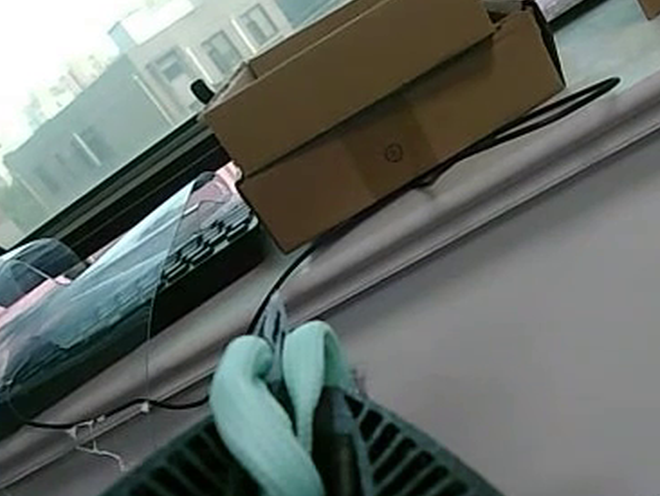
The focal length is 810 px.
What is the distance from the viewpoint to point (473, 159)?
1.535 feet

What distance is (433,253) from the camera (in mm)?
487

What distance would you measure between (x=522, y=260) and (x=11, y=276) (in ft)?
1.506

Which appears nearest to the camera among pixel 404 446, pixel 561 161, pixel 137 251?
pixel 404 446

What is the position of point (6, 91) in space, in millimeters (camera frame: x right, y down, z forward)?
(-362, -175, 939)

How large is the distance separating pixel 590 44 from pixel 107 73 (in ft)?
1.882

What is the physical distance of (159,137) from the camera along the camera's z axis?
948 mm

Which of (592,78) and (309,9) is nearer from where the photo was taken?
(592,78)

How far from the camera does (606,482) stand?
0.535m

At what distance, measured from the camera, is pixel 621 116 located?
1.422 ft

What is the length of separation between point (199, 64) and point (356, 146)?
1.630 ft

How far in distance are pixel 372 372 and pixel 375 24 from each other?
0.220 metres

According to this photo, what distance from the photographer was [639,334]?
486 mm

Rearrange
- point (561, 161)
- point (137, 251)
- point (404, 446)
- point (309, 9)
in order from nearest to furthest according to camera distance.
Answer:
1. point (404, 446)
2. point (561, 161)
3. point (137, 251)
4. point (309, 9)

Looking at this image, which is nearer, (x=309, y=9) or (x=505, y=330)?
(x=505, y=330)

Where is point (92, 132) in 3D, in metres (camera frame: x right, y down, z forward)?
(-0.271, -0.132, 0.951)

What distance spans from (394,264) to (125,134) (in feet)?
1.825

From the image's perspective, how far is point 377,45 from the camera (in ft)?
1.468

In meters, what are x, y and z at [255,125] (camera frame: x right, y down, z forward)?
(-0.041, -0.068, 0.458)

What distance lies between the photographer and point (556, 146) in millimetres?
442

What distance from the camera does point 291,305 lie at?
0.498 meters

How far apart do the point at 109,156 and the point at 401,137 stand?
574 millimetres
